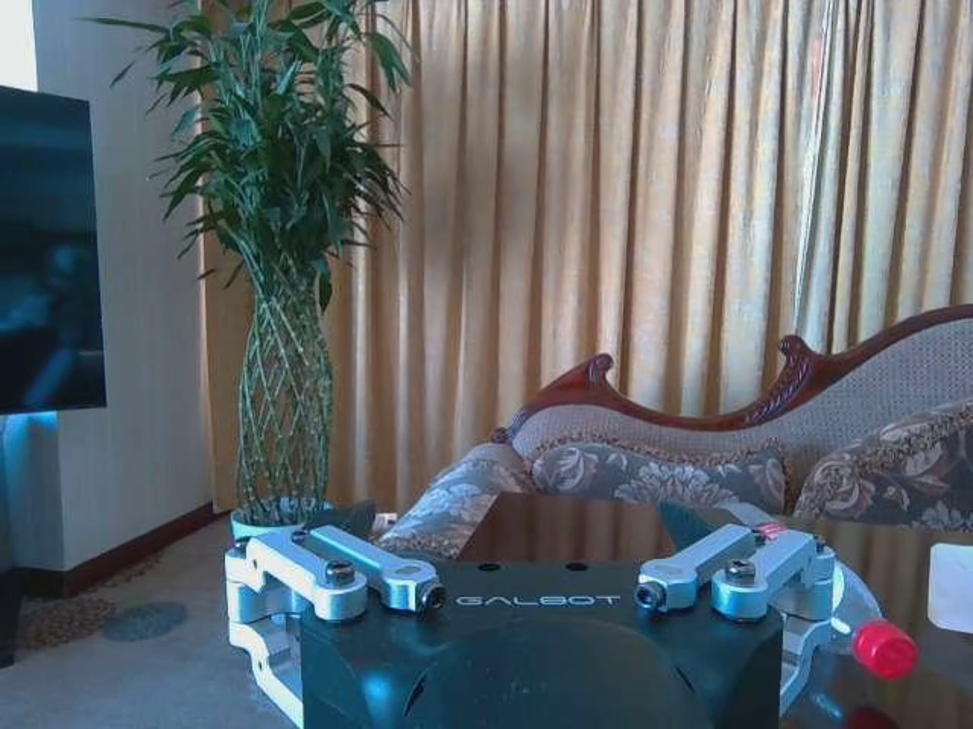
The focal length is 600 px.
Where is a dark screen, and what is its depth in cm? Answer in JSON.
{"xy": [44, 249], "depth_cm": 175.1}
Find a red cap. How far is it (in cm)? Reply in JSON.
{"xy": [884, 649], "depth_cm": 37.1}
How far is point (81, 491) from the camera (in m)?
2.132
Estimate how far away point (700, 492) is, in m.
1.580
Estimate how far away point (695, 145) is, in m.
2.254
